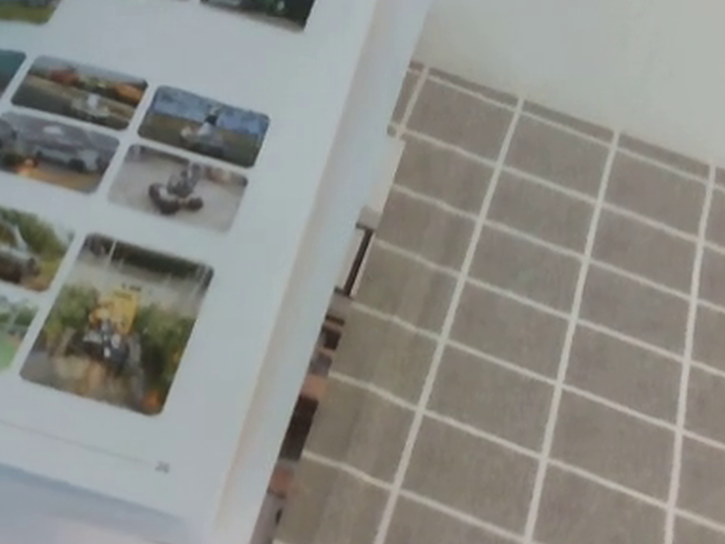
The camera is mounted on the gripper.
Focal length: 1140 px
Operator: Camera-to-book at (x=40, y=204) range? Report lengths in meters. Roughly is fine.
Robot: 0.35
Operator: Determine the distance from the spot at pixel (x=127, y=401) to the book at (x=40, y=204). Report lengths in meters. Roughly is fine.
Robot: 0.08
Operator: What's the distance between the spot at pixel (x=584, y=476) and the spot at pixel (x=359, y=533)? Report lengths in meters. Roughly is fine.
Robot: 0.09
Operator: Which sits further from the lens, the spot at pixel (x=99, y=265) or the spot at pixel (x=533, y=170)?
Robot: spot at pixel (x=533, y=170)
